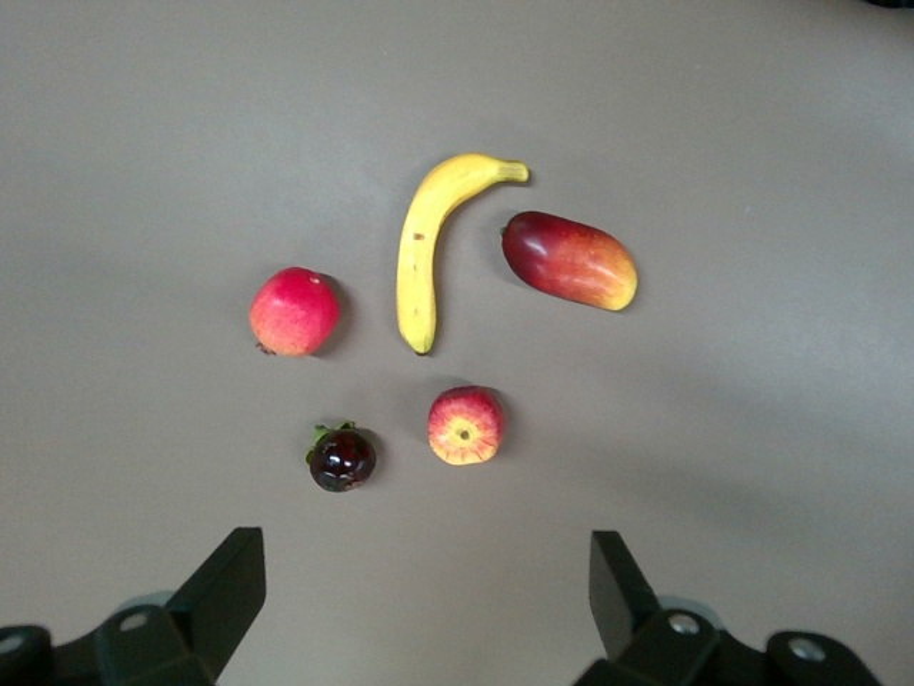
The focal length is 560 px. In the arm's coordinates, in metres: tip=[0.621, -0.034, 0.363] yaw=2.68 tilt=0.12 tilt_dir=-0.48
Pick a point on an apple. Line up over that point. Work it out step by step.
Apple: pixel (466, 423)
Where the gripper would land: (497, 380)
Gap right in the picture ≈ -0.024 m
Gap up in the picture ≈ -0.028 m
Picture right, in the arm's axes = (cos(yaw), sin(yaw)) = (cos(2.68), sin(2.68)) = (-0.895, 0.445)
Picture up, in the arm's axes = (-sin(yaw), cos(yaw)) = (-0.445, -0.895)
Move = gap right * picture right + gap up * picture up = -0.024 * (-0.895, 0.445) + (-0.028) * (-0.445, -0.895) = (0.034, 0.014) m
Target = tip + move = (0.621, -0.034) + (0.034, 0.014) = (0.655, -0.020) m
Length of the move = sqrt(0.034^2 + 0.014^2) = 0.037 m
Lined up before the move (within 0.02 m)? 0.037 >= 0.02, so no
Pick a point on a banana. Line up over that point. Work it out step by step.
Banana: pixel (427, 243)
Where the gripper would land: (497, 380)
Gap right in the picture ≈ -0.056 m
Gap up in the picture ≈ 0.126 m
Picture right, in the arm's axes = (cos(yaw), sin(yaw)) = (cos(2.68), sin(2.68)) = (-0.895, 0.445)
Picture up, in the arm's axes = (-sin(yaw), cos(yaw)) = (-0.445, -0.895)
Move = gap right * picture right + gap up * picture up = -0.056 * (-0.895, 0.445) + 0.126 * (-0.445, -0.895) = (-0.006, -0.138) m
Target = tip + move = (0.621, -0.034) + (-0.006, -0.138) = (0.615, -0.172) m
Length of the move = sqrt((-0.006)^2 + (-0.138)^2) = 0.138 m
Lined up before the move (within 0.02 m)? 0.138 >= 0.02, so no
